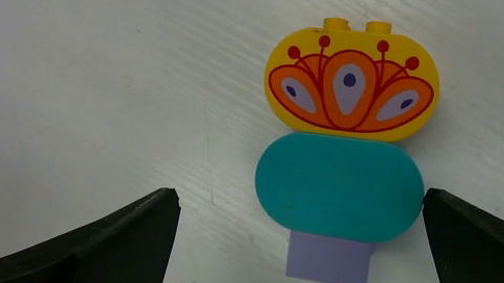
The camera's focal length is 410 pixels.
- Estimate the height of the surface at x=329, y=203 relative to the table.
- 1.2 in
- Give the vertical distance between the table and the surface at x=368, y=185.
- 1.2 in
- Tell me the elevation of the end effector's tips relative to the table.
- 1.5 in
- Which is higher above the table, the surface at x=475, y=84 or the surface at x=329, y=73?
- The surface at x=329, y=73
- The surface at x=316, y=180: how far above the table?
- 1.2 in
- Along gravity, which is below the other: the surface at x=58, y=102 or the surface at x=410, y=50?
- The surface at x=58, y=102
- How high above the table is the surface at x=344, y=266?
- 1.2 in
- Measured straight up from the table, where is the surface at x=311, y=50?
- 1.2 in
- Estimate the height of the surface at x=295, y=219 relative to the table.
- 1.2 in
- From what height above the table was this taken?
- 7.1 in
